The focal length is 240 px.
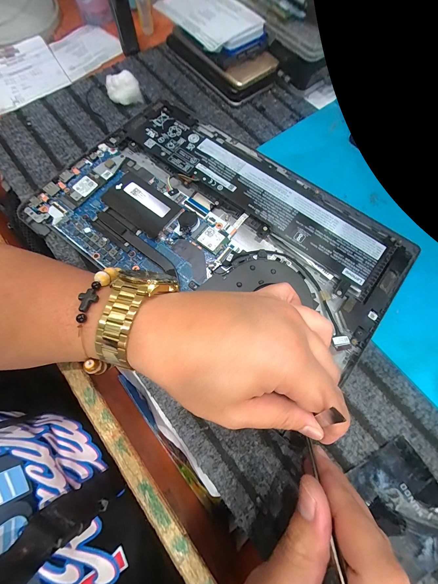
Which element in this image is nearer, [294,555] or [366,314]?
[294,555]

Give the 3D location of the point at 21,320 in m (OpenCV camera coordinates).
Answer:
(-0.124, 0.018, 0.151)

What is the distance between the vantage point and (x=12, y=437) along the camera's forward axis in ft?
0.62

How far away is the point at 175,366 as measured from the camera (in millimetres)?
133

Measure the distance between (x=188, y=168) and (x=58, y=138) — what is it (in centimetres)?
17.3

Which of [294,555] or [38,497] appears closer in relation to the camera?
[294,555]

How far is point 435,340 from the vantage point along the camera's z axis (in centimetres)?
22.4

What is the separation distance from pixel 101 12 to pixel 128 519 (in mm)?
646

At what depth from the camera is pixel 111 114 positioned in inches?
12.02

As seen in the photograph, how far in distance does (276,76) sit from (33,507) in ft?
1.68

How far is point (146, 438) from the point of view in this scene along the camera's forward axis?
235 millimetres

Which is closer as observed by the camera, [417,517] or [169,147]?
[417,517]

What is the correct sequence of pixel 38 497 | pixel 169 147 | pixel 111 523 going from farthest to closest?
pixel 169 147 → pixel 111 523 → pixel 38 497

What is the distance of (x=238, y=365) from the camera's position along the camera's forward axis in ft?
0.41

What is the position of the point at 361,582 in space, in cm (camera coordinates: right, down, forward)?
(6.1, 12.4, 10.2)

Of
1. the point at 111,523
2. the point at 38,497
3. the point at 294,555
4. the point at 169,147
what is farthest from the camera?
the point at 169,147

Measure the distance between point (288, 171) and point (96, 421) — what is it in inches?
12.55

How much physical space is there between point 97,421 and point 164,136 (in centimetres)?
30.6

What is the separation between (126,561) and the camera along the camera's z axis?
0.21 metres

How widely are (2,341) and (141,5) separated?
1.572 ft

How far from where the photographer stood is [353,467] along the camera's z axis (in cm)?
19.3

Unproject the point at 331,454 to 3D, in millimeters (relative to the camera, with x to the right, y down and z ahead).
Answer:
(93, 134, 198)

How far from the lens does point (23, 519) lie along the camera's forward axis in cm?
17.0
